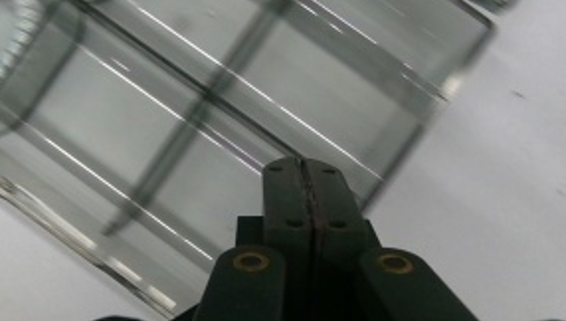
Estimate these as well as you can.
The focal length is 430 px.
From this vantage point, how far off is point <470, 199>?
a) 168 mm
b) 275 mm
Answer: a
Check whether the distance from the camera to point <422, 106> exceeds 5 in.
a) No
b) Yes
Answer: b
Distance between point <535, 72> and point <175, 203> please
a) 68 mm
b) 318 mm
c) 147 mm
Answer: c
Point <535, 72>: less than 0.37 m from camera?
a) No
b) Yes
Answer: b
